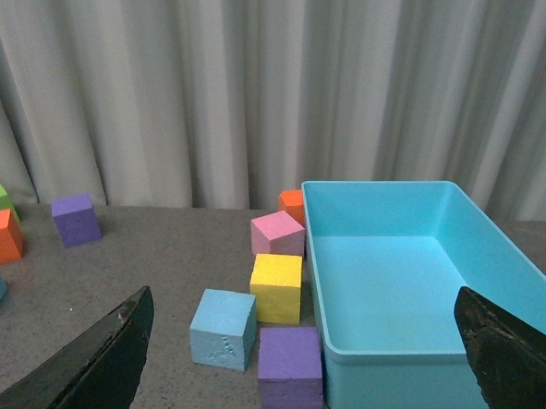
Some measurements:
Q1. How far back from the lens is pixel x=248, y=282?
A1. Looking through the camera, pixel x=248, y=282 is about 52.8 cm away.

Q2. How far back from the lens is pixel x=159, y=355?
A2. The depth of pixel x=159, y=355 is 41.8 cm.

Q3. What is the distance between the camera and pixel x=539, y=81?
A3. The distance from the camera to pixel x=539, y=81 is 61.4 cm.

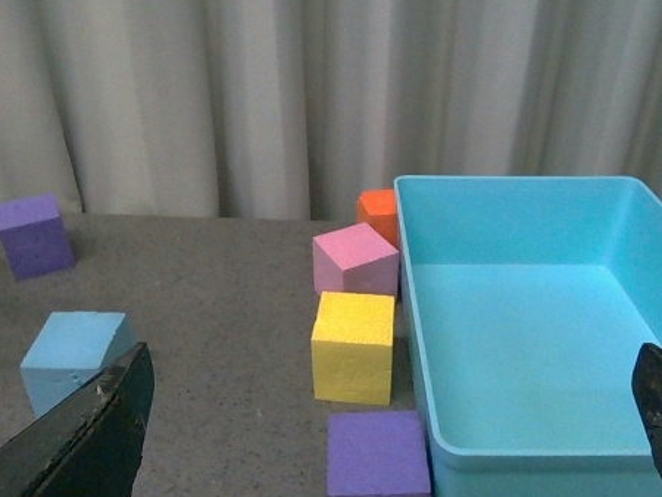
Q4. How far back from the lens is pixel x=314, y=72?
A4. Looking through the camera, pixel x=314, y=72 is about 65.5 cm away.

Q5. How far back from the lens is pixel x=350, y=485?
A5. The depth of pixel x=350, y=485 is 33.6 cm.

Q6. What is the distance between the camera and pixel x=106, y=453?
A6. The distance from the camera to pixel x=106, y=453 is 8.3 cm.

